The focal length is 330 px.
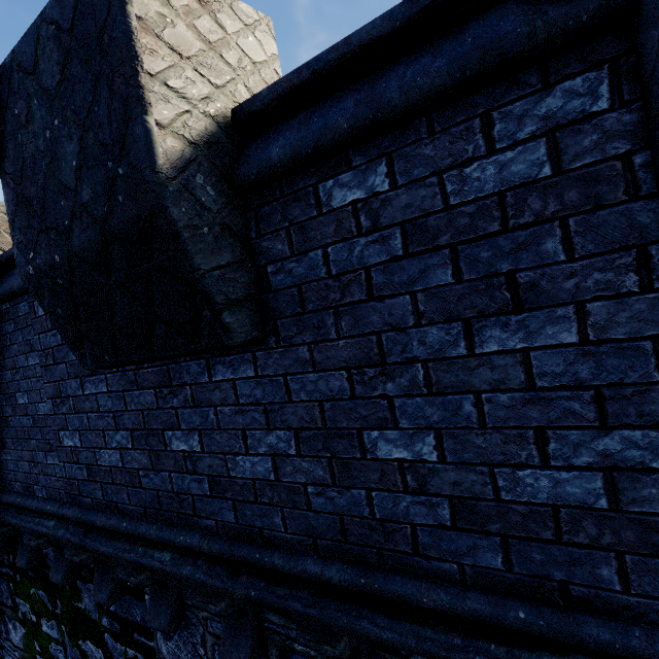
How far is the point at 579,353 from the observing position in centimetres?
117

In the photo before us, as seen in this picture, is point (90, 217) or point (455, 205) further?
point (90, 217)

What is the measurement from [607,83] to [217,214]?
1.56 m

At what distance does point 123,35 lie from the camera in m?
1.34

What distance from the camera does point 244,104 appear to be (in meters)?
1.76

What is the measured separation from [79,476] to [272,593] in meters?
2.07

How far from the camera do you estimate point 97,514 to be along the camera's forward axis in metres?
2.78

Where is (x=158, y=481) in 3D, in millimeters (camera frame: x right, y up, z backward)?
(-1248, -1106, -2398)

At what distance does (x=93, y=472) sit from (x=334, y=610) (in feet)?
7.48

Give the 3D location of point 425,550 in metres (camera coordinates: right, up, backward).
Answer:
(0.44, -1.01, -1.51)

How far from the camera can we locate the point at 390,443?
1534 mm

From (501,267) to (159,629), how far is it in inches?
167

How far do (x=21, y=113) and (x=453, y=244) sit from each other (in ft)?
7.73

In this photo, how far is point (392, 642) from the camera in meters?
1.71

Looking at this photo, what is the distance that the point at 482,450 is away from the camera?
1.35 m

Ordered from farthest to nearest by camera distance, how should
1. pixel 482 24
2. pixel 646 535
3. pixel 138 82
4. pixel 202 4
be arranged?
pixel 202 4 → pixel 138 82 → pixel 482 24 → pixel 646 535

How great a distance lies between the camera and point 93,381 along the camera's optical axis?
8.77 feet

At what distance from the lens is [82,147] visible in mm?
1543

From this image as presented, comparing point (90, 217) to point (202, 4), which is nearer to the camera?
point (90, 217)

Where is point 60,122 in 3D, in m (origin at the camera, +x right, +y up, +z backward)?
(-1.32, 1.01, -1.61)

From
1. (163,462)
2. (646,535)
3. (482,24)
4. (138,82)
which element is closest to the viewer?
(646,535)

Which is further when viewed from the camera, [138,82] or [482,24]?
[138,82]

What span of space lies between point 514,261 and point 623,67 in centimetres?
65
